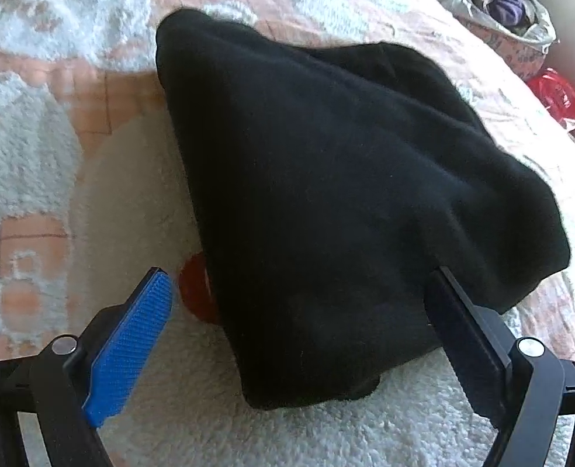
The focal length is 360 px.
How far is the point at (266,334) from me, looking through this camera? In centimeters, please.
12.0cm.
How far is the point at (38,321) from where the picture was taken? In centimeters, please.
13.9cm.
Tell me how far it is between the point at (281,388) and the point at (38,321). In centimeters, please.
11.8cm.
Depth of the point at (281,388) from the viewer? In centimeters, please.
11.7cm.
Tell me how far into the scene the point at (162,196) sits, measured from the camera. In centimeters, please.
19.1cm.
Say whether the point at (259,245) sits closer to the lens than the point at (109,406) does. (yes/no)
No.
